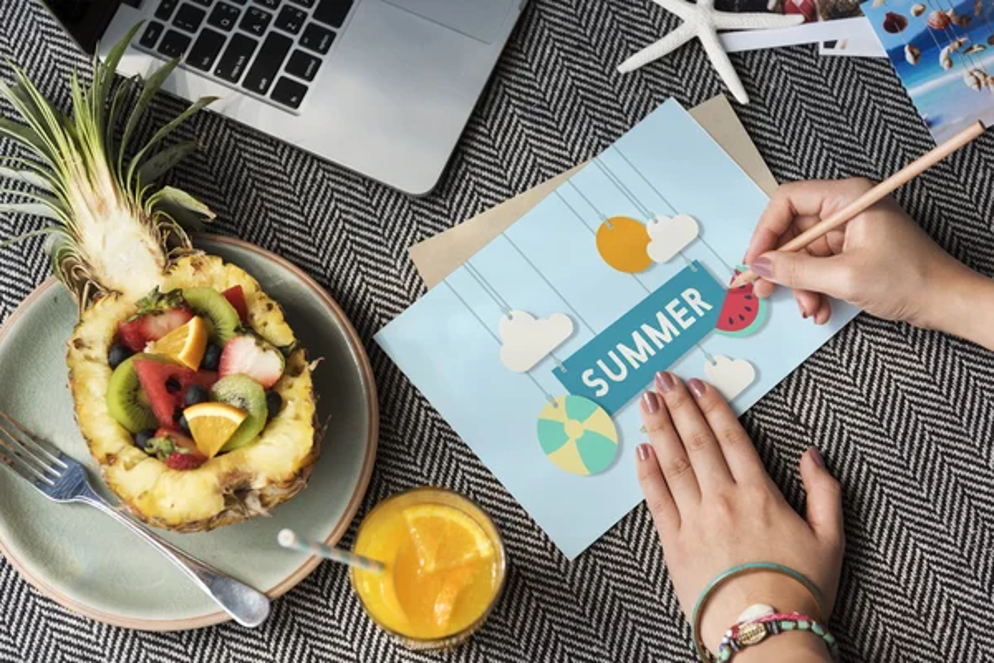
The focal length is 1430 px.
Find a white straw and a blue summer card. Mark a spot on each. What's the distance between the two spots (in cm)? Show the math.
White straw: pixel (328, 552), depth ~ 68.1 cm
Blue summer card: pixel (602, 324), depth ~ 76.9 cm
Offset across the image ~ 17.5 cm
Depth offset = 76.9 - 68.1 = 8.8 cm
Straight-line distance = sqrt(offset across the image**2 + depth offset**2) = sqrt(17.5**2 + 8.8**2) = 19.6 cm
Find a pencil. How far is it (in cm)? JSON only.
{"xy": [872, 196], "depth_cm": 71.4}
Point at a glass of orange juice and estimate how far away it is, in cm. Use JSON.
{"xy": [429, 567], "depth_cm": 71.5}
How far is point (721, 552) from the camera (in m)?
0.750
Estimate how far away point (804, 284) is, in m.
0.747
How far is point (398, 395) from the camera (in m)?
0.763
